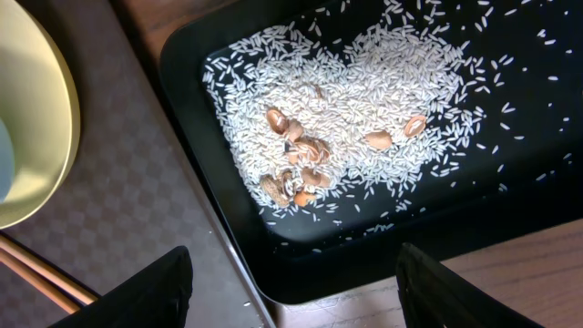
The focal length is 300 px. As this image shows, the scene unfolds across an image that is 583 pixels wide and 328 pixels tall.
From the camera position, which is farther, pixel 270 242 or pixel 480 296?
pixel 270 242

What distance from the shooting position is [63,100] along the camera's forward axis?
214 mm

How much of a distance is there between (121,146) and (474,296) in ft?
0.763

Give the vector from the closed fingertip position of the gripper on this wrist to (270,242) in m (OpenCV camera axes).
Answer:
(-0.014, 0.028, 0.136)

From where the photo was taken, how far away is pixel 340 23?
19.4 centimetres

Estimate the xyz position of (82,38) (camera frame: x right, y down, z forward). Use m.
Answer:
(-0.145, -0.087, 0.206)

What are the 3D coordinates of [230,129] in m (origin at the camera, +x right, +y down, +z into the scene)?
(-0.042, -0.024, 0.213)

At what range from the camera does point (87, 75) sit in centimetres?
21.1

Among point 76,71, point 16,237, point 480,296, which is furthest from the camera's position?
point 16,237

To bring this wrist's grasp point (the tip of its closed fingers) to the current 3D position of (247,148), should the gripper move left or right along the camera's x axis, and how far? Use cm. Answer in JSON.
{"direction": "left", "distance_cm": 3.0}

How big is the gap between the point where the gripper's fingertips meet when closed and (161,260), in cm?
3.8

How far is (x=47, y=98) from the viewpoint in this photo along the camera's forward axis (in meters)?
0.215

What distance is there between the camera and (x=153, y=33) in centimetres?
20.3

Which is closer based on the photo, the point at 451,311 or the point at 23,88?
the point at 451,311

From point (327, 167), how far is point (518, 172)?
0.137 m

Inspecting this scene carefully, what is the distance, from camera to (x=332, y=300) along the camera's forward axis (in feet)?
0.787

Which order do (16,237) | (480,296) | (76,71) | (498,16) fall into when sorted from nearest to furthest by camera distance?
1. (480,296)
2. (498,16)
3. (76,71)
4. (16,237)

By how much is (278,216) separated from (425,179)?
0.112 meters

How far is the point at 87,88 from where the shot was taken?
0.213 m

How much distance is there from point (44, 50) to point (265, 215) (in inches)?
7.73

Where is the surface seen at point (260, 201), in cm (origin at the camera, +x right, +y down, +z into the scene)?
(-2.1, 3.0, 22.4)

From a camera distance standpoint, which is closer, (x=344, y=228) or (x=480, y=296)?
(x=480, y=296)

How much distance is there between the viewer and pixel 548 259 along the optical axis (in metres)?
0.223

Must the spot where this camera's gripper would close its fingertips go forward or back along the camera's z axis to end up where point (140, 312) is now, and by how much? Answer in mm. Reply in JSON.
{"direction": "back", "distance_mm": 30}

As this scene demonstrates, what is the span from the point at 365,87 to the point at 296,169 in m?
0.073

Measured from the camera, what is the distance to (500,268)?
8.93 inches

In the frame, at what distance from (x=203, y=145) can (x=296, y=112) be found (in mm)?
70
